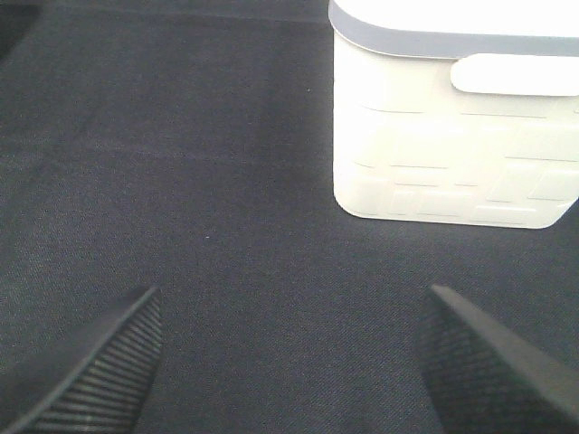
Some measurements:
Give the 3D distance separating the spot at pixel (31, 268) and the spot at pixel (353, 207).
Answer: 29.6 centimeters
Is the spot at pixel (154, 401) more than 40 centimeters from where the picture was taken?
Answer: nope
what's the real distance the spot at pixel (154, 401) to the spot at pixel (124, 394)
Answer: 27.3 centimeters
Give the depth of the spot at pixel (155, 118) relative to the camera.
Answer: 52.9 centimeters
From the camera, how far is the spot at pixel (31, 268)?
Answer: 40.4 centimeters
